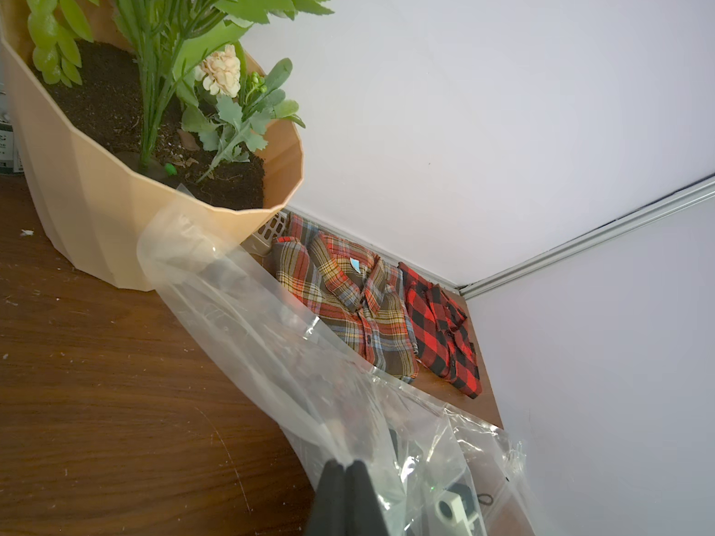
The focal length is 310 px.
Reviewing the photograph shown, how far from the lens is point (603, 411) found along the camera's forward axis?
2.304 ft

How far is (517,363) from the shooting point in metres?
0.83

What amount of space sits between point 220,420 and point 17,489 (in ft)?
0.50

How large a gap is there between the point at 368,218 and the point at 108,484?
0.48 metres

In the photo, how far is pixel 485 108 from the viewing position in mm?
421

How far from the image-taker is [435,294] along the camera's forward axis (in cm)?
71.6

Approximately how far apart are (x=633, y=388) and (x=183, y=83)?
0.92 meters

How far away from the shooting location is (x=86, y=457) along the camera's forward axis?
0.751 feet

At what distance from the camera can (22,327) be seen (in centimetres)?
23.2

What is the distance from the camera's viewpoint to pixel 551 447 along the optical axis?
75.1cm

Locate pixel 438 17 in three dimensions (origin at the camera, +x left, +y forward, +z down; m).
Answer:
(-0.079, 0.320, -0.230)

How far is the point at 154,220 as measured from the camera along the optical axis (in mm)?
192

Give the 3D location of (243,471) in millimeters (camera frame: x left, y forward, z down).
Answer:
(121, 310, 203)

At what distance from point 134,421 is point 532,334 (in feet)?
2.84

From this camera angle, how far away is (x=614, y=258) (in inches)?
29.27

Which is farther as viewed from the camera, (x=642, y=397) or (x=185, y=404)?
(x=642, y=397)

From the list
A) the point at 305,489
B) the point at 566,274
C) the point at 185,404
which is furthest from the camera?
the point at 566,274

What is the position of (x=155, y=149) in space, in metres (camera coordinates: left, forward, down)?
(0.166, 0.248, -0.090)

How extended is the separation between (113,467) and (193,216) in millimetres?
216

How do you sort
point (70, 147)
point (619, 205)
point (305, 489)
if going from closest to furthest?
point (70, 147) → point (305, 489) → point (619, 205)

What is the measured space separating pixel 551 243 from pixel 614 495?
0.53 metres

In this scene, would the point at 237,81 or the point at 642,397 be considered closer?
the point at 237,81

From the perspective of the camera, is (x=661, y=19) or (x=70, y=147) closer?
(x=70, y=147)
